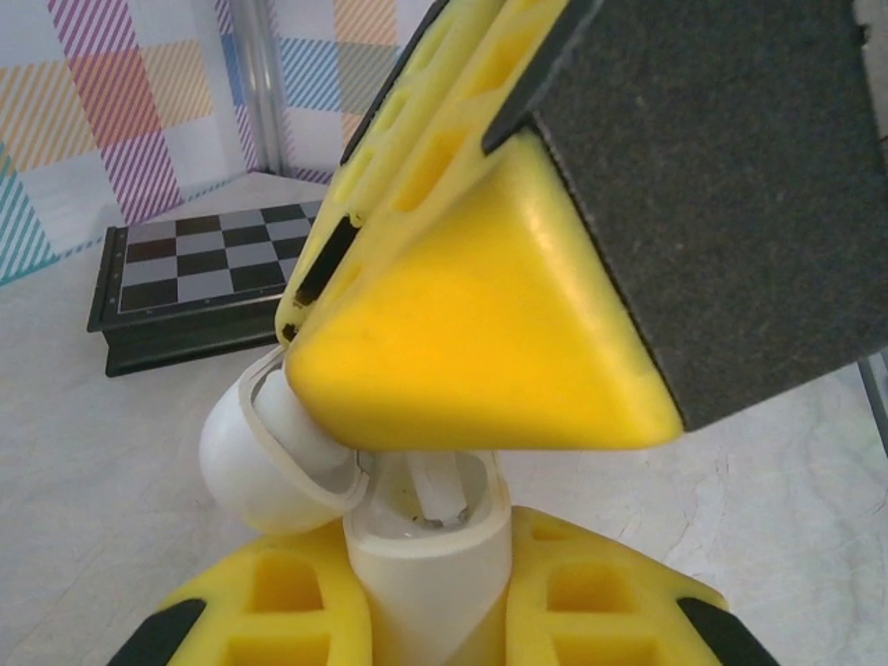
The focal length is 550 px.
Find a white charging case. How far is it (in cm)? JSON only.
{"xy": [416, 590], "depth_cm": 5.9}
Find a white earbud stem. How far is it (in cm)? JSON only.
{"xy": [439, 490], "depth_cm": 6.4}
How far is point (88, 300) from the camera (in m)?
0.48
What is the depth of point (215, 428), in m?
0.06
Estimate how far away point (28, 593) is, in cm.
25.9
